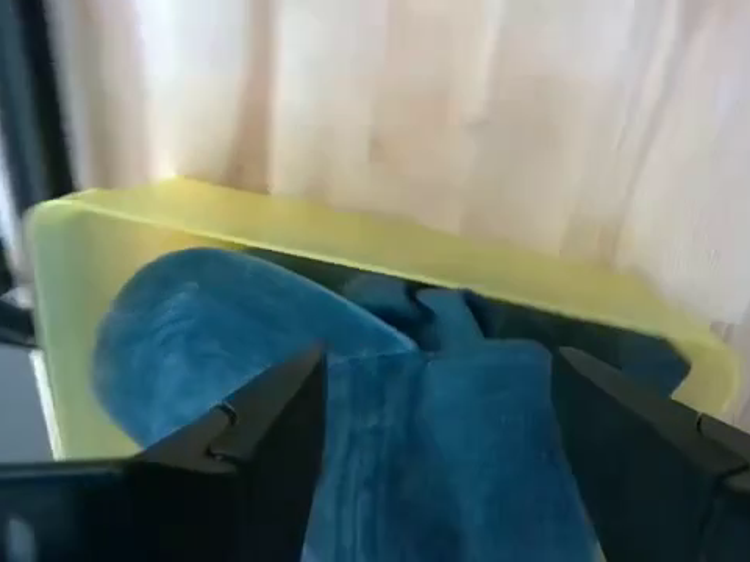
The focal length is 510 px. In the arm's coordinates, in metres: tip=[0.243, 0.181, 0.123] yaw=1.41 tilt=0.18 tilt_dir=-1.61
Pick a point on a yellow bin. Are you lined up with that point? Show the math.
Yellow bin: pixel (102, 233)
Going straight down, the gripper lands at: (487, 228)
Error right in the picture ≈ -0.148 m
Error up in the picture ≈ 0.005 m
Picture right, in the arm's axes = (cos(yaw), sin(yaw)) = (cos(1.41), sin(1.41)) = (0.160, 0.987)
Picture up, in the arm's axes = (-sin(yaw), cos(yaw)) = (-0.987, 0.160)
Move = error right × picture right + error up × picture up = -0.148 × (0.160, 0.987) + 0.005 × (-0.987, 0.160) = (-0.029, -0.145) m
Goal = tip + move = (0.243, 0.181) + (-0.029, -0.145) = (0.214, 0.036) m
Distance to move = √((-0.029)² + (-0.145)²) = 0.148 m
Lined up (within 0.02 m)? 0.148 ≥ 0.02, so no
